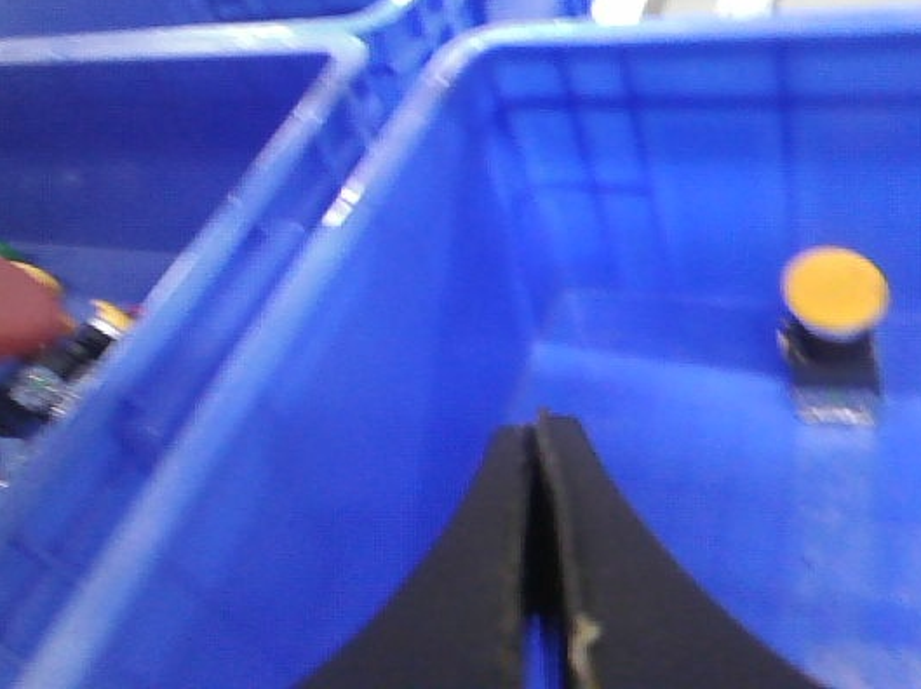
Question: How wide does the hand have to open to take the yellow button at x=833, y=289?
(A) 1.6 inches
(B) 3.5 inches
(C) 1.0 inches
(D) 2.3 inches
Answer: A

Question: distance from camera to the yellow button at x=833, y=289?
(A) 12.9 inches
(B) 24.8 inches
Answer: A

